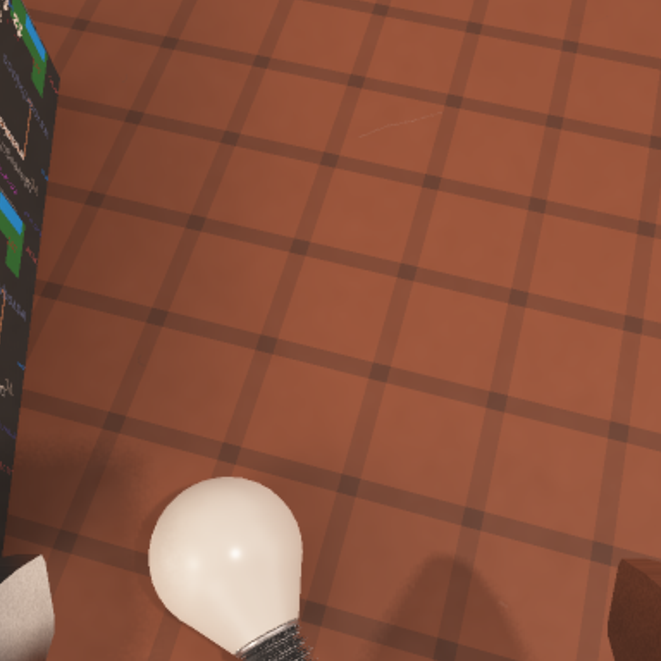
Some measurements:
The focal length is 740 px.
Find the depth of point (x=147, y=601). [millimeters] Number only. 156
Is point (x=489, y=383) more than 360 mm from where the picture was taken? (Y/N) N
How far off is the bulb at (x=238, y=582) from whoever took this picture? [millimeters] Number only. 131
Camera distance of point (x=267, y=90)? [millimeters] Number only. 216
Point (x=11, y=14) — depth? [millimeters] Number only. 186
